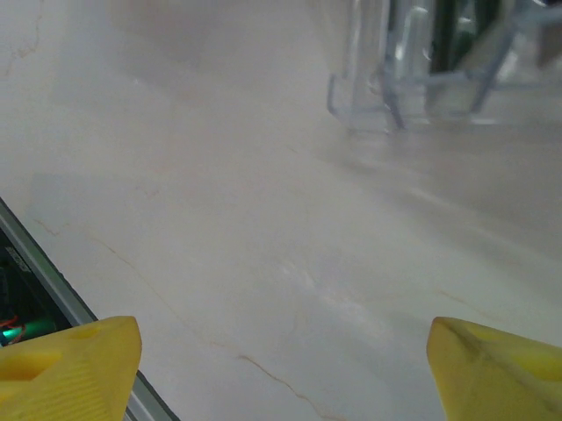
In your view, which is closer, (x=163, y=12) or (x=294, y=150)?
(x=294, y=150)

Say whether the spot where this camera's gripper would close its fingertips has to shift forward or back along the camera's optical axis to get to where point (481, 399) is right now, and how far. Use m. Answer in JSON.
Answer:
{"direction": "back", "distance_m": 0.023}

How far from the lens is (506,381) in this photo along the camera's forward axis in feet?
0.208

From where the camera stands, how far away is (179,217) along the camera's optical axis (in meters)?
0.196

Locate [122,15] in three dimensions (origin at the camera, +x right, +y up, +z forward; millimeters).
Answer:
(-104, 129, 226)

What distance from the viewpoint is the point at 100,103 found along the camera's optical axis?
0.792ft

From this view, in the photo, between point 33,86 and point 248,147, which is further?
point 33,86

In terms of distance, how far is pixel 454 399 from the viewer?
82 mm

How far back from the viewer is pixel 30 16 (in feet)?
0.995

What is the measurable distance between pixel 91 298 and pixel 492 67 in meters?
0.272

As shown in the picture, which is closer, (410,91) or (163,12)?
(410,91)

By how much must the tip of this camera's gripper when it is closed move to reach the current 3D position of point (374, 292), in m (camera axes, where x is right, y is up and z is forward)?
(0.036, 0.002, 0.040)

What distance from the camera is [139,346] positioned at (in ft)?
0.311

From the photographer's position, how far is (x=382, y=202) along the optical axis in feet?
0.433

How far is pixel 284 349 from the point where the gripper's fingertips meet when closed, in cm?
7.0

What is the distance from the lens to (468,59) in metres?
0.115

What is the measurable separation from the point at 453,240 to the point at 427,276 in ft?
0.052

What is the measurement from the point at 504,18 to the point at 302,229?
0.102 m

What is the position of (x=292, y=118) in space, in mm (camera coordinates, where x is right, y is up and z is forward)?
(6, 41, 154)

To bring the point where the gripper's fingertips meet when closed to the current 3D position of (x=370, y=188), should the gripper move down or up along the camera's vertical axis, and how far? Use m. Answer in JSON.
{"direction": "up", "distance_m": 0.042}

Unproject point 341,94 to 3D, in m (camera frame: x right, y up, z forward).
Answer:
(0.025, 0.048, 0.141)

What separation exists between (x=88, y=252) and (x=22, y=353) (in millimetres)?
200

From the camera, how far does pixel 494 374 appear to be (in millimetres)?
67

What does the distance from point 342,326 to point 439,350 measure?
0.057 meters

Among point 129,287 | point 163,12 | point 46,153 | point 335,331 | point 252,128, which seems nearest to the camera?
point 335,331

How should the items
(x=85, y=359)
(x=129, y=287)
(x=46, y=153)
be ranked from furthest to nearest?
(x=46, y=153), (x=129, y=287), (x=85, y=359)

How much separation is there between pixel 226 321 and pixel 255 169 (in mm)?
79
